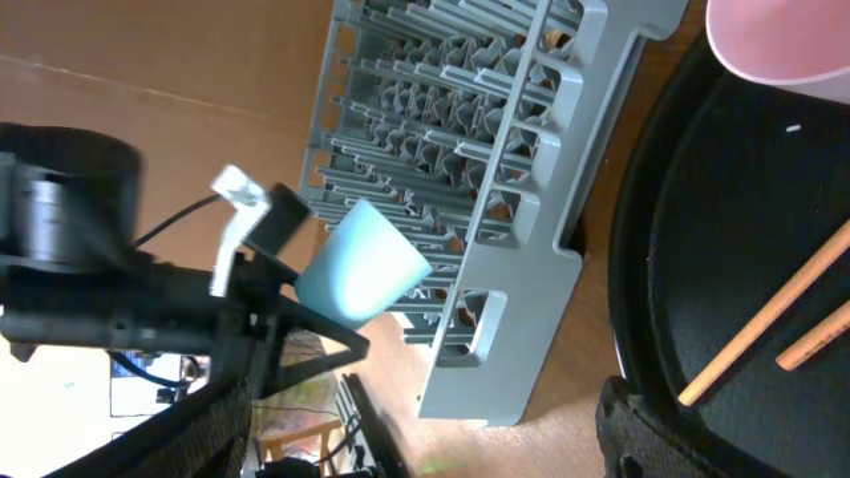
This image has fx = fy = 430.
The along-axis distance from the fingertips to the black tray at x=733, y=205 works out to 6.0 in.
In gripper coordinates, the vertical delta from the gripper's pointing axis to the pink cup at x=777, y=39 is 2.9 in up.
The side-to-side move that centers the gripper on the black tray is 6.7 in right.
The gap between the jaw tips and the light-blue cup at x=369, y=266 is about 8.1 in.
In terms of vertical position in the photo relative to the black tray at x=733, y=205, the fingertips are further down.
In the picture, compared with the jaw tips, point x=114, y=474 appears lower.
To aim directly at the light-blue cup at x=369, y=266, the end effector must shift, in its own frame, down.
